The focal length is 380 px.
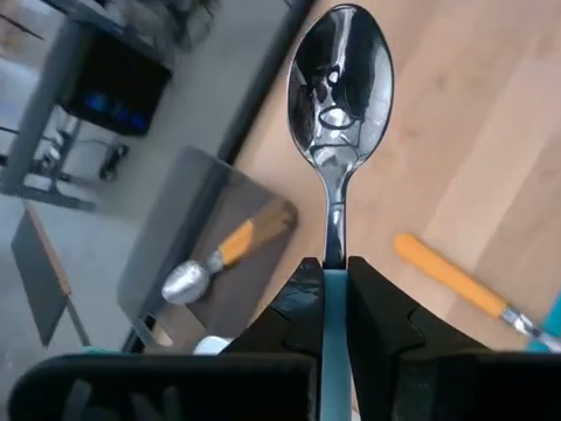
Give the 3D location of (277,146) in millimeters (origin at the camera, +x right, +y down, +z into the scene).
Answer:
(-3, -71, 424)

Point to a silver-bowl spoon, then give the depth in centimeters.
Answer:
[339,87], 10.6 centimeters

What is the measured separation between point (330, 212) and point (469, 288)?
0.658 ft

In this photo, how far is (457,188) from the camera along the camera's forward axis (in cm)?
28.7

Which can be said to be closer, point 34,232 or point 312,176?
point 312,176

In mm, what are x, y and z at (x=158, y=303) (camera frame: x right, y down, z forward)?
(-144, 109, 447)

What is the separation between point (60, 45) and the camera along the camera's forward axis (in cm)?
211.9

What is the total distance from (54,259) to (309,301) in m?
3.20

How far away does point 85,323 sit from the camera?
229.3 cm

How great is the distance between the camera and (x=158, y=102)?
92.99 inches

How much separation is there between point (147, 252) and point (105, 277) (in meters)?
2.08

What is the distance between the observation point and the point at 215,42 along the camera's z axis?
2126 millimetres

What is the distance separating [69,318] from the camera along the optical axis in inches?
95.48

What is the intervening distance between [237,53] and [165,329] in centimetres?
180.0

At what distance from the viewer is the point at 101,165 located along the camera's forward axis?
8.681ft

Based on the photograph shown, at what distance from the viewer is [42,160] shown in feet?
8.34

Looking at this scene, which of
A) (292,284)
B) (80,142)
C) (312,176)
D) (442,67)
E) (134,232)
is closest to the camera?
(292,284)

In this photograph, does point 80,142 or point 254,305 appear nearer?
point 254,305
